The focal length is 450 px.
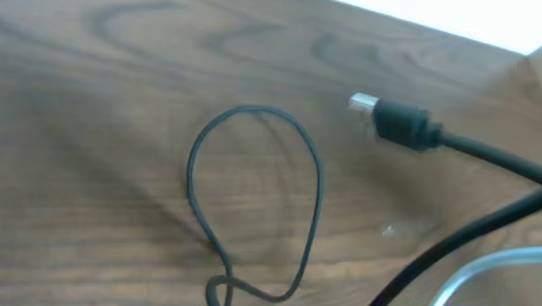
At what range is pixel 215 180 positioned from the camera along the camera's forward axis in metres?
0.37

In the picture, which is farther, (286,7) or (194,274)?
(286,7)

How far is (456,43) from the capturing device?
72.7 cm

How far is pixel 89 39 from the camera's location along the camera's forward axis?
371 millimetres

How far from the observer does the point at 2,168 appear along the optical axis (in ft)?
0.96

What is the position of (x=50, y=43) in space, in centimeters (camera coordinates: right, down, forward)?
(-16.7, -8.2, 35.1)

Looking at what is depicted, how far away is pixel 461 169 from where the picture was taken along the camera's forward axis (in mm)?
577

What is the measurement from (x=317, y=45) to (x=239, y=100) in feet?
0.49

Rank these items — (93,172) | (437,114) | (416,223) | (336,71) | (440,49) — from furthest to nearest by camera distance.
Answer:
(440,49), (437,114), (336,71), (416,223), (93,172)

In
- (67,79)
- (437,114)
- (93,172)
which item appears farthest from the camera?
(437,114)

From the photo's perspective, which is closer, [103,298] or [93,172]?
[103,298]

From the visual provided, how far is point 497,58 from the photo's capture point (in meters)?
0.79

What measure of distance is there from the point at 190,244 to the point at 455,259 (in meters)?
0.31

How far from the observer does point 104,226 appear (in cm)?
31.0

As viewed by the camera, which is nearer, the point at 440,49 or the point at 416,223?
the point at 416,223

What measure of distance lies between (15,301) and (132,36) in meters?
0.23

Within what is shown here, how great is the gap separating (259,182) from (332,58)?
0.680 ft

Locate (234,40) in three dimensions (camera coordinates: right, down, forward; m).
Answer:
(-0.036, -0.111, 0.459)

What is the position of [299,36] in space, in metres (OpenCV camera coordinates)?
(0.033, -0.131, 0.517)

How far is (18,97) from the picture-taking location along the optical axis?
320 mm

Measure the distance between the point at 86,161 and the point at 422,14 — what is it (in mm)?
526

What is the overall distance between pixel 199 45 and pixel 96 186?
6.93 inches

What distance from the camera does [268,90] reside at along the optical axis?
0.45 m
